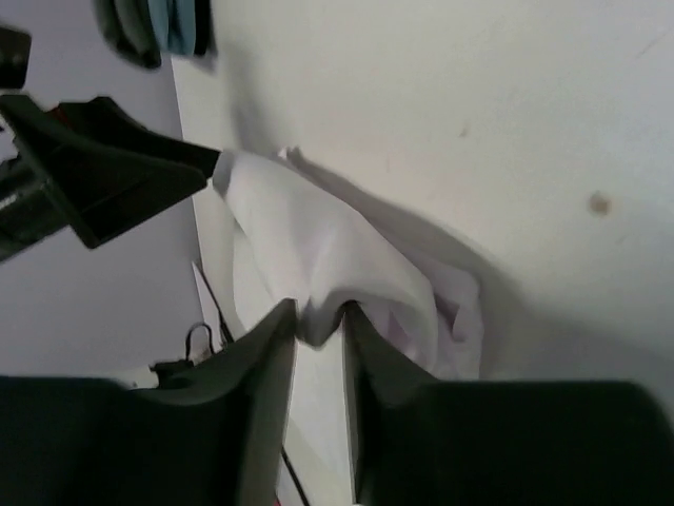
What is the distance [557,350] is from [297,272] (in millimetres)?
111

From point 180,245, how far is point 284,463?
51.6 centimetres

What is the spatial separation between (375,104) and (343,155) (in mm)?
43

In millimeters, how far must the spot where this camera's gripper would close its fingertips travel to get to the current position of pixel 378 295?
22

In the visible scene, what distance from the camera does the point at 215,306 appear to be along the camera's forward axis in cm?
80.8

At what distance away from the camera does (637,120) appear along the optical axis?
10.1 cm

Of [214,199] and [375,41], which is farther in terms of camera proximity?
[214,199]

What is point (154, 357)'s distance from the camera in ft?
3.31

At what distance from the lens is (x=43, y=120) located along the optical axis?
250 millimetres

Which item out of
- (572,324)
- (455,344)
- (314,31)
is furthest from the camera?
(314,31)

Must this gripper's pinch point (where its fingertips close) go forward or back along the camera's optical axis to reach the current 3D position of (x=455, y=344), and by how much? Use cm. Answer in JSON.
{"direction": "forward", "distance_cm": 2.2}

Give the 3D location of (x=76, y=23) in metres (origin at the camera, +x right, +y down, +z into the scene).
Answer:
(-0.395, -0.356, 0.617)

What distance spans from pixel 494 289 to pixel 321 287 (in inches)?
2.62

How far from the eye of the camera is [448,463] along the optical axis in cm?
3.4

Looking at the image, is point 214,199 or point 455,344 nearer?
point 455,344

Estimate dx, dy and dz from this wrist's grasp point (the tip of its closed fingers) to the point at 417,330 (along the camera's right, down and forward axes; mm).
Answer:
(37, 11, 9)

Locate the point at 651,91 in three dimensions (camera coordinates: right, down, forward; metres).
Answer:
(0.075, -0.040, 0.097)

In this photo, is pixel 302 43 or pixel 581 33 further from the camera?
pixel 302 43

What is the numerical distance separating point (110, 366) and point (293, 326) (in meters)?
0.99

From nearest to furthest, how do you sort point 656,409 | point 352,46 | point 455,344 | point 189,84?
1. point 656,409
2. point 455,344
3. point 352,46
4. point 189,84

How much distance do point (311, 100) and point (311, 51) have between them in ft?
0.09

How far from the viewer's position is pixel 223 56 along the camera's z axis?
397 mm

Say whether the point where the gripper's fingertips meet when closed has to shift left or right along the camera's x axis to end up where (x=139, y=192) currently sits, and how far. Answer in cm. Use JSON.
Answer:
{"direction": "left", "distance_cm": 12.4}

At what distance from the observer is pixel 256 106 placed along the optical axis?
1.134 feet

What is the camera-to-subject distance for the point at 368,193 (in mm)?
221

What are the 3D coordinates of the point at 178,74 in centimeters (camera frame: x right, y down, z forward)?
(-24.2, -28.1, 62.2)

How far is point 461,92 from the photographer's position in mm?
149
